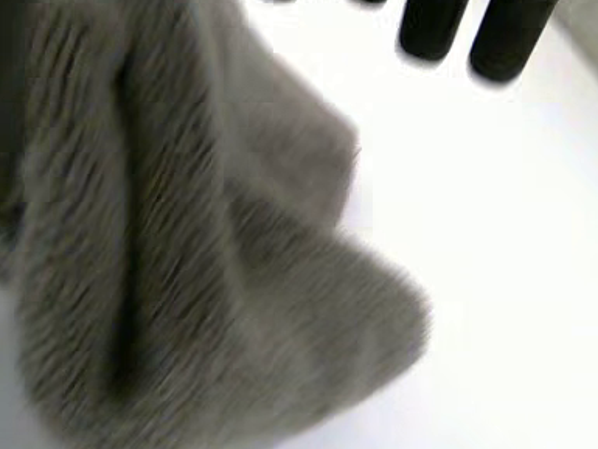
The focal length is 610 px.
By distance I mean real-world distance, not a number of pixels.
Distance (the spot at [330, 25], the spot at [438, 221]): 15.4 cm.
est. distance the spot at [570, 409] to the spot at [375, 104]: 21.8 cm.
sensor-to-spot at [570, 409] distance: 37.1 cm.
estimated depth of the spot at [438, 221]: 39.4 cm.
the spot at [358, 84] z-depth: 40.9 cm.
